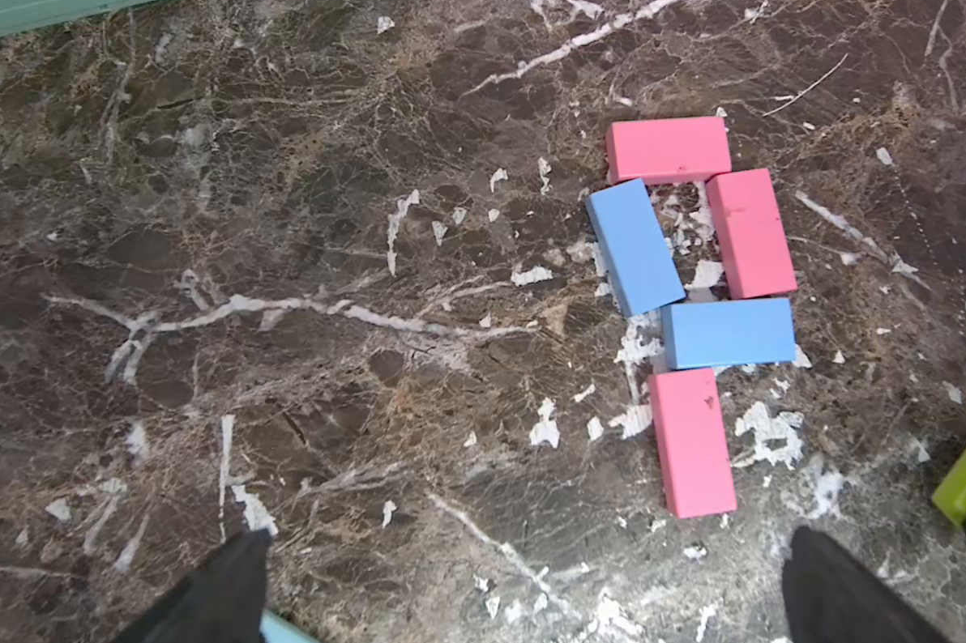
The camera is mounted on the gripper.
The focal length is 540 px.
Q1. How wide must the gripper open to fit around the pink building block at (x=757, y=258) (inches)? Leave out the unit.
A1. 1.3

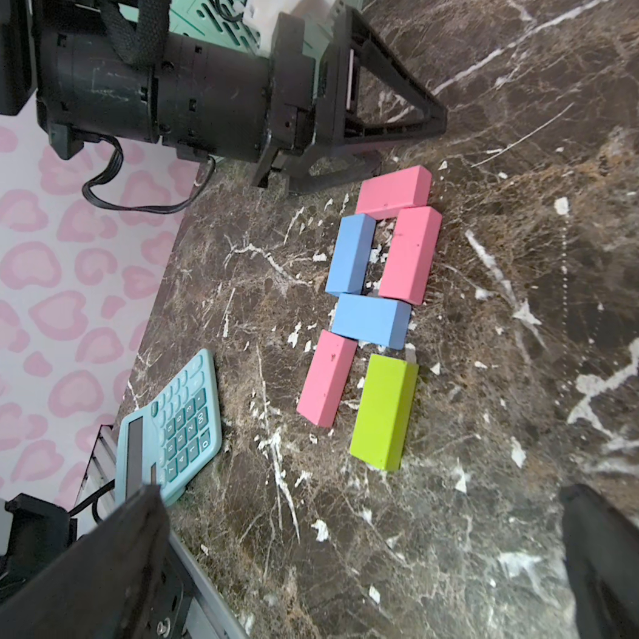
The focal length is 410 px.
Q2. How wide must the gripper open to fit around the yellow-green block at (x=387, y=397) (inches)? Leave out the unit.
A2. 1.3

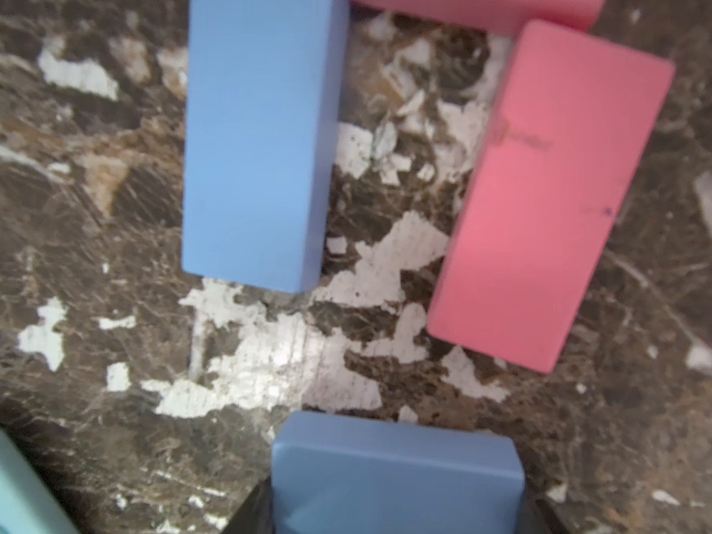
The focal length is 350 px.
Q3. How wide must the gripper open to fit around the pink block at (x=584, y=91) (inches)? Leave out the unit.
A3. 1.2

